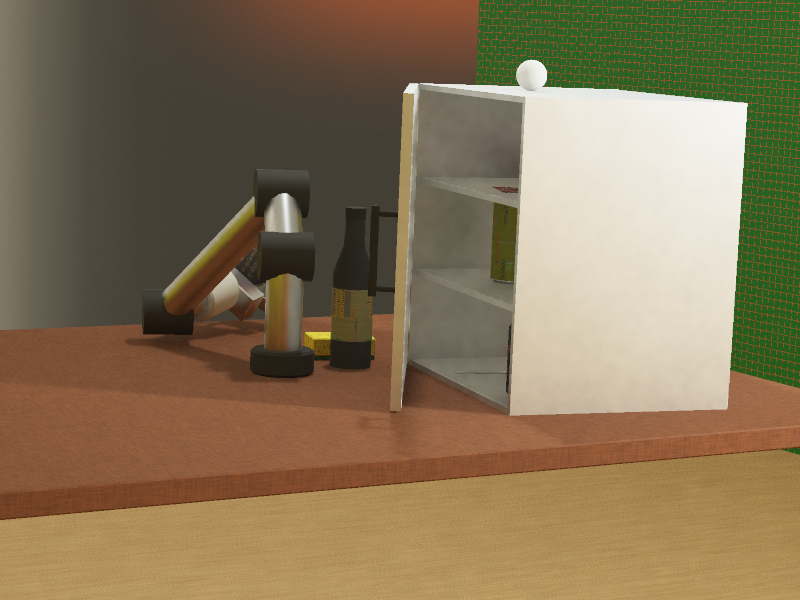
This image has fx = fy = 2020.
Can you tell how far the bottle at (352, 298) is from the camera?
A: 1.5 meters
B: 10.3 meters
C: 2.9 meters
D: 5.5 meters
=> C: 2.9 meters
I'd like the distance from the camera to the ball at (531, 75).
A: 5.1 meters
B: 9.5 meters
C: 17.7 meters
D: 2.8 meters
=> D: 2.8 meters
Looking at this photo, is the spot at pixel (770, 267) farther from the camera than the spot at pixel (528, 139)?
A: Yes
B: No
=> A: Yes
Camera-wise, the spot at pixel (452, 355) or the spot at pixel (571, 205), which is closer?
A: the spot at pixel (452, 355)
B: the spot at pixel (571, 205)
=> B: the spot at pixel (571, 205)
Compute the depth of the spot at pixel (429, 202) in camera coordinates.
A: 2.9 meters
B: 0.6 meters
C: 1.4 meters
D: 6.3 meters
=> A: 2.9 meters
